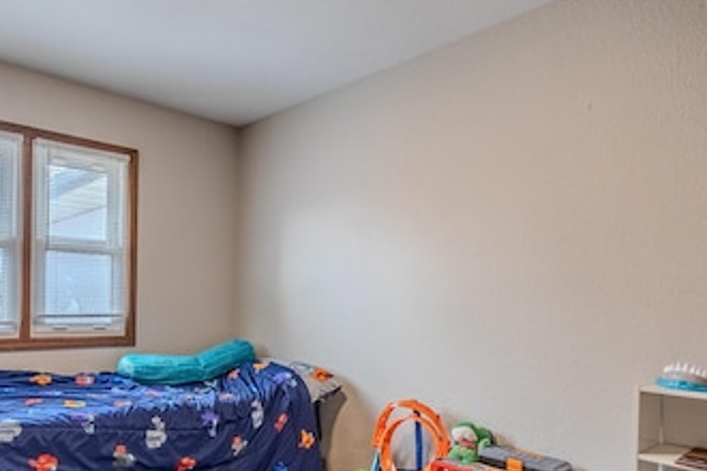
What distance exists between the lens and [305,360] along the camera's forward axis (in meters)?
3.26

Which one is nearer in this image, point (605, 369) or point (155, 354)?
point (605, 369)

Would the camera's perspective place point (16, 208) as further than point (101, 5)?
Yes

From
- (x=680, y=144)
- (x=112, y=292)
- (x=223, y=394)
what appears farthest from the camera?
(x=112, y=292)

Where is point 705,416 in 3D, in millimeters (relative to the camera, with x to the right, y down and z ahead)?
(1161, 635, 2041)

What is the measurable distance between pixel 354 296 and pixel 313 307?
1.05 feet

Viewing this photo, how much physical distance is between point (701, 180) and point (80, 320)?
2964 millimetres

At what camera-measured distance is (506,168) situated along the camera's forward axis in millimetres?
2608

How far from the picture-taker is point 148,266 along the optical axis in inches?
130

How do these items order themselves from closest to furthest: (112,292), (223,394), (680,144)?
(680,144) < (223,394) < (112,292)

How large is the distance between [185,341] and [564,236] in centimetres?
233

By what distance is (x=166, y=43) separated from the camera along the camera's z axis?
8.70 feet

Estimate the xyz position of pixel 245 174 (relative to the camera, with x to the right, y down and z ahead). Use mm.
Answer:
(-800, -419, 3864)

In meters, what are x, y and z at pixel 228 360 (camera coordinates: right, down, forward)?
(-0.77, 0.76, 3.13)

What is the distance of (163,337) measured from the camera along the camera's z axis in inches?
131

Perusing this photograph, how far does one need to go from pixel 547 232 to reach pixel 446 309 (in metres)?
0.55

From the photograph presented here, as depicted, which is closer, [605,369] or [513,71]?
[605,369]

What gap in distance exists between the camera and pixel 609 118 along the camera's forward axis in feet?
7.78

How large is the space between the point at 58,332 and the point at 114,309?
37cm

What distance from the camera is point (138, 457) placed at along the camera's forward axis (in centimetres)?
210

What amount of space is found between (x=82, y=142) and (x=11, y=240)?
2.36 feet

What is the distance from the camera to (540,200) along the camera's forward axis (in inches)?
98.1

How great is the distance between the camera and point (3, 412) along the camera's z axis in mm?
1907
